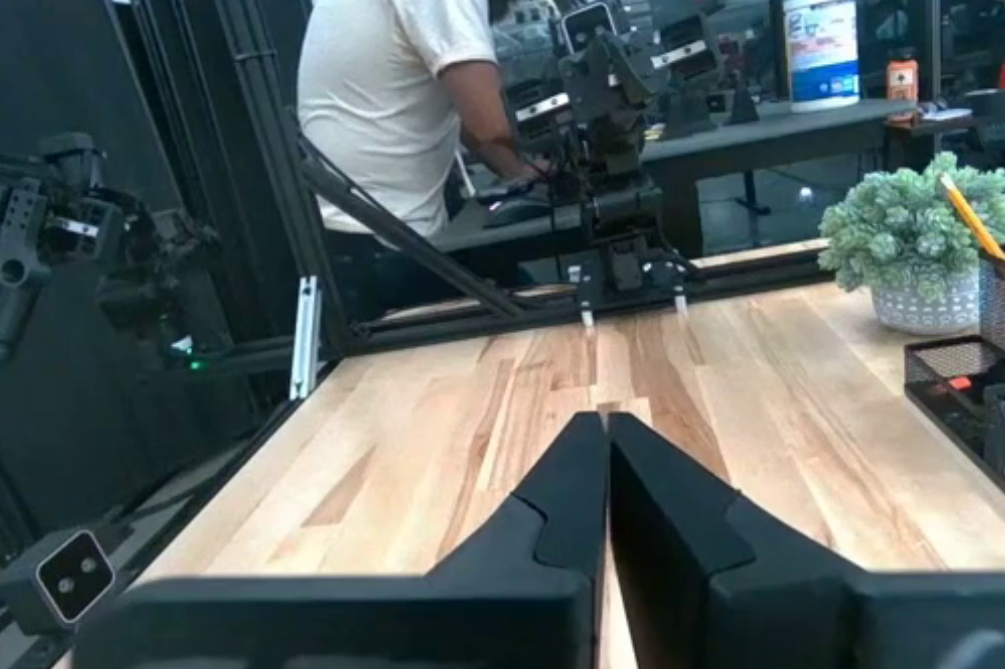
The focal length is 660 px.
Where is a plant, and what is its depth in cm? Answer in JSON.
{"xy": [903, 242], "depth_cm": 50.3}
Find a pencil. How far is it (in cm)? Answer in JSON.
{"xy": [969, 218], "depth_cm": 46.0}
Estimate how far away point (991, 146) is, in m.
2.116
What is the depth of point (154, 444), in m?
2.241
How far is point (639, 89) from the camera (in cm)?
54.0
